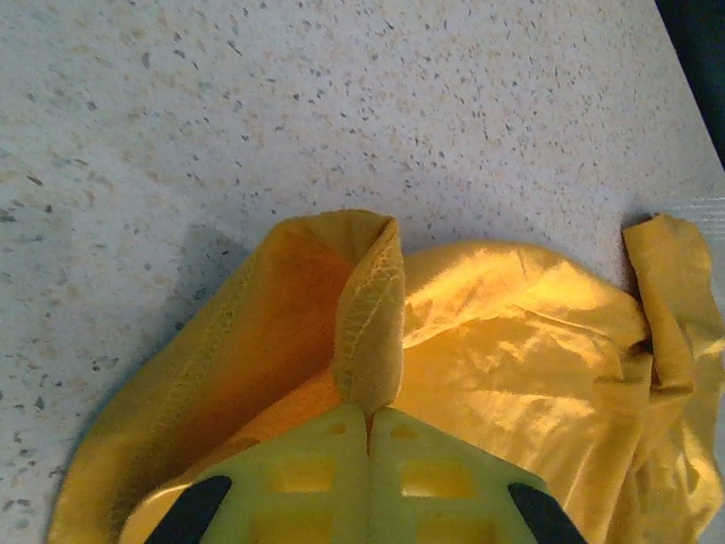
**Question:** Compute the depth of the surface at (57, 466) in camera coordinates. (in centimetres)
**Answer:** 11.9 cm.

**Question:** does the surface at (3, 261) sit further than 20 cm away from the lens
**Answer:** Nope.

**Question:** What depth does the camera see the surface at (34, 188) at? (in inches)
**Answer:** 4.5 in.

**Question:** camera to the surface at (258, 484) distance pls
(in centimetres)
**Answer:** 6.3 cm.

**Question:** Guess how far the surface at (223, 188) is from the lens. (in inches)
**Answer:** 5.7 in.

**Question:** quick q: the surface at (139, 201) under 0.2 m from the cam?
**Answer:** Yep.

